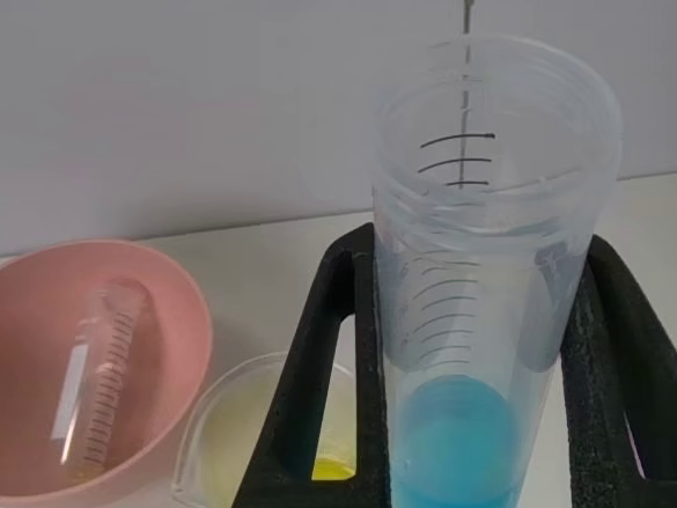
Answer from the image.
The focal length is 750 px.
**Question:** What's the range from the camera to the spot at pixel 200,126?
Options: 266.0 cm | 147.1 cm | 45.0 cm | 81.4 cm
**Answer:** 45.0 cm

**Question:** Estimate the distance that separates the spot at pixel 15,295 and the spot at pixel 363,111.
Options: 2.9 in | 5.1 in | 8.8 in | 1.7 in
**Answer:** 8.8 in

